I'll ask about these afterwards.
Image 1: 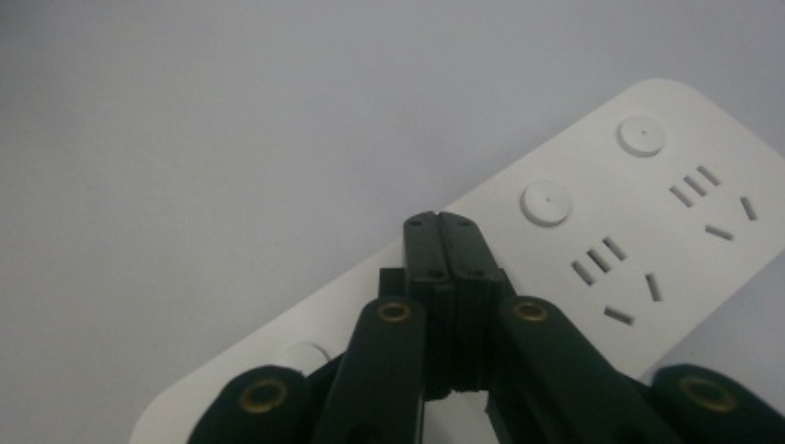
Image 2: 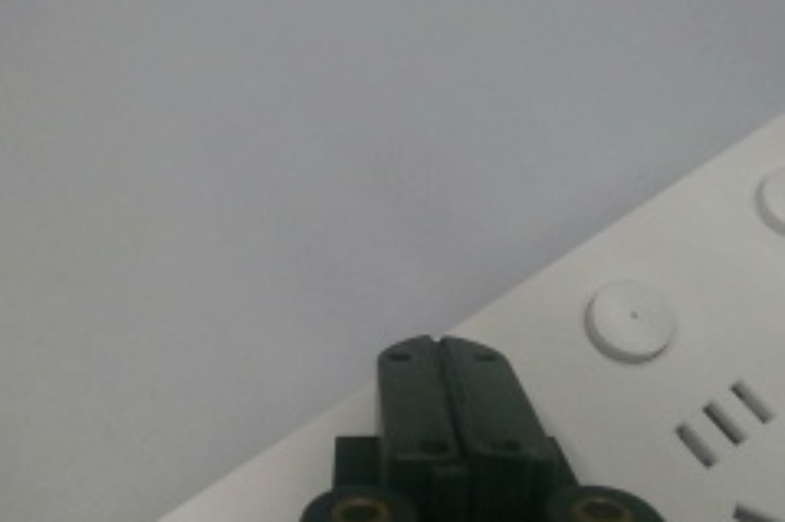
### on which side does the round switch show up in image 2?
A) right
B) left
A

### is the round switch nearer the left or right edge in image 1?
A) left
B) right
B

